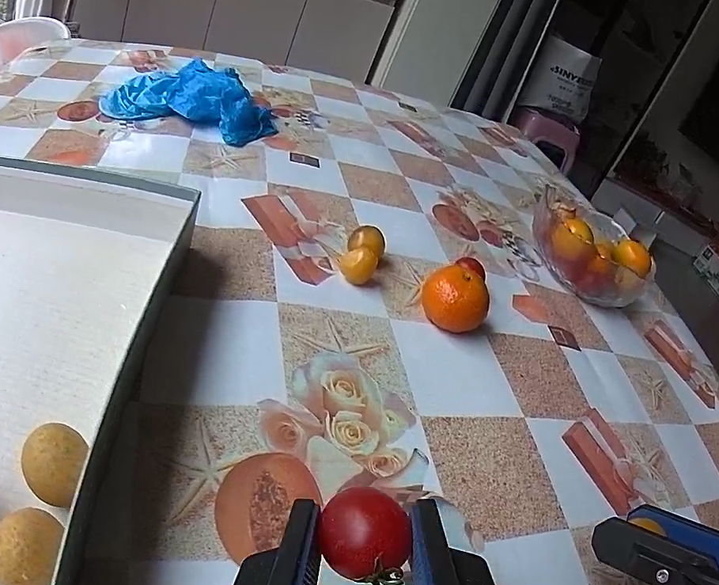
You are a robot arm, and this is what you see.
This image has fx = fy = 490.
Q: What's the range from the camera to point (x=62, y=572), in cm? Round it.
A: 10cm
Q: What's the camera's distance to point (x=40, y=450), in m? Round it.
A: 0.12m
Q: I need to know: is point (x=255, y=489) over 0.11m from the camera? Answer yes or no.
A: Yes
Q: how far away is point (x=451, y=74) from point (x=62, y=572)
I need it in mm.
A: 1732mm
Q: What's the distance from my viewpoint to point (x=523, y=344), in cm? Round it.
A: 30cm
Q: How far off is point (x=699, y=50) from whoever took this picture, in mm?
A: 1973mm
